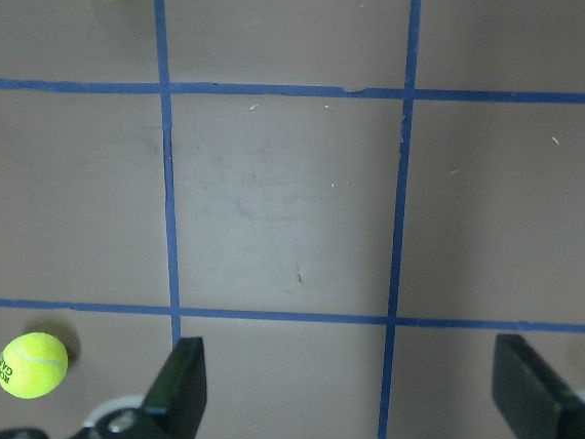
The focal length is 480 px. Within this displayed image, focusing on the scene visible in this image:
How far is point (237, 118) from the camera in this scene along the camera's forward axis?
0.481 m

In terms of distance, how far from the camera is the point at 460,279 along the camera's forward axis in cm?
50.1

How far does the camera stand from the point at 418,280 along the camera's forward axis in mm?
505

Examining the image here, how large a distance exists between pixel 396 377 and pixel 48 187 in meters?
0.429

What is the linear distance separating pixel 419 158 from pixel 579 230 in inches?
7.16

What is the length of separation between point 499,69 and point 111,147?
1.278 ft

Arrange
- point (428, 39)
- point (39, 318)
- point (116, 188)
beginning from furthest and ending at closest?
point (39, 318), point (116, 188), point (428, 39)

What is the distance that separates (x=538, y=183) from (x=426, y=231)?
120 millimetres

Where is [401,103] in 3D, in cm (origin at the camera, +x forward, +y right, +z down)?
(46.4, 10.6, -11.3)

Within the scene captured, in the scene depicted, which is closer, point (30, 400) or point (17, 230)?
point (17, 230)

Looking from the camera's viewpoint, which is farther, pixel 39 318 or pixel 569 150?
pixel 39 318

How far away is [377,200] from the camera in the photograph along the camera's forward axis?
19.23 inches

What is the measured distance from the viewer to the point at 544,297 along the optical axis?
0.498m

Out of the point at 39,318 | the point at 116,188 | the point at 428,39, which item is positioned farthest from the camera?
the point at 39,318

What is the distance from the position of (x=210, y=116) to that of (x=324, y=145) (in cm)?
11.7

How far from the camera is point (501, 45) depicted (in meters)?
0.444

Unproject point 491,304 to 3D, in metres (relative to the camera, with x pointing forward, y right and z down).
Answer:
(0.504, 0.213, 0.091)

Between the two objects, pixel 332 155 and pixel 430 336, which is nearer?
pixel 332 155

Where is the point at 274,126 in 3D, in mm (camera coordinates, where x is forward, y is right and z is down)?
(480, -18, -92)

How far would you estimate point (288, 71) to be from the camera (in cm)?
46.6

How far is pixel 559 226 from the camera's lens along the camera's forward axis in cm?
47.9

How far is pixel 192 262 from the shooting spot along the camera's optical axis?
0.521 meters

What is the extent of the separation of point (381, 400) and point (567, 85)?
0.383m
